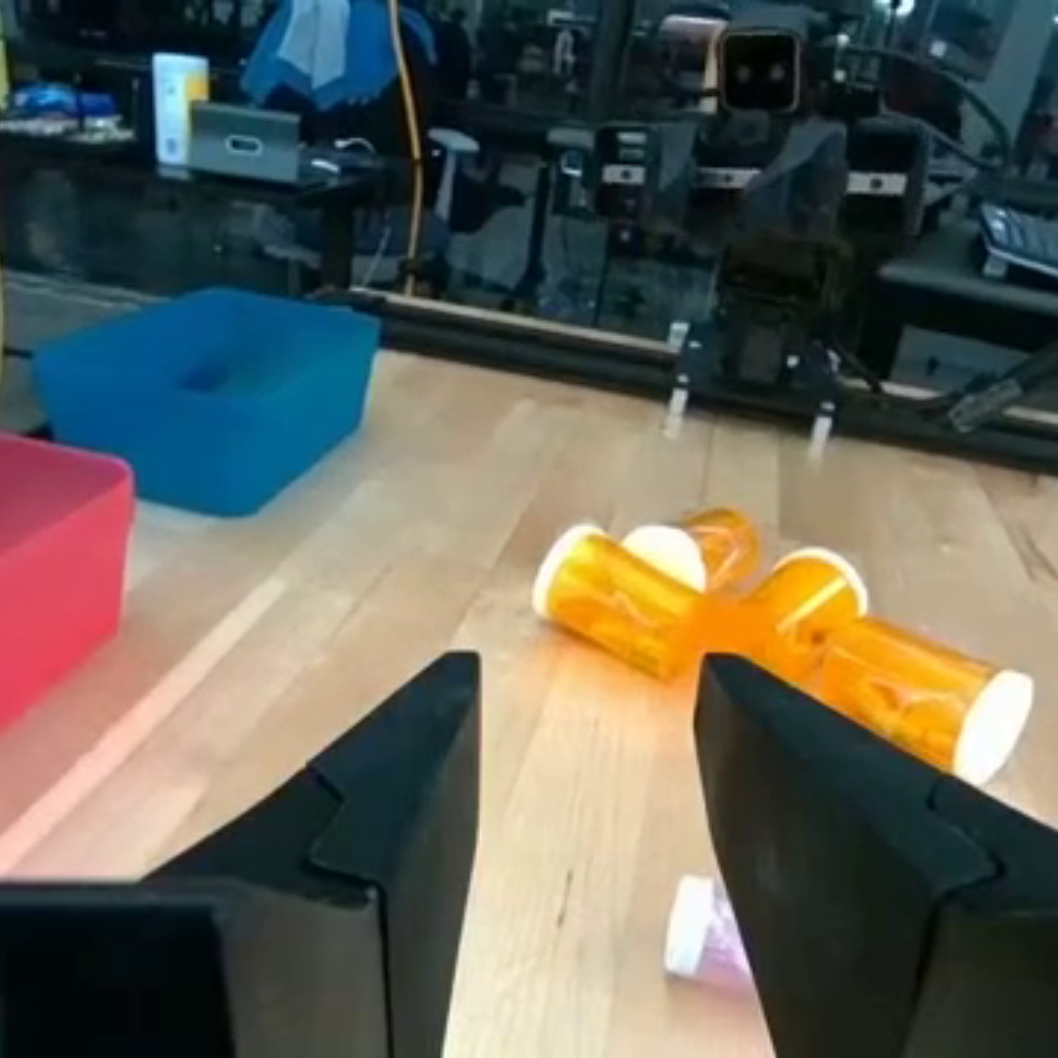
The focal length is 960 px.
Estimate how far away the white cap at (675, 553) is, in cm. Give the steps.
True size: about 3.6 cm
Edges: (637, 528), (706, 574)
Apparent size = sqrt((706 - 637)^2 + (574 - 528)^2) = 83 px
Depth = focal length * true size / apparent size = 960 * 3.6 / 83 = 41.6 cm
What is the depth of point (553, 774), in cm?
35.3
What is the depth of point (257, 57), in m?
2.395
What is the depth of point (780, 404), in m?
0.727
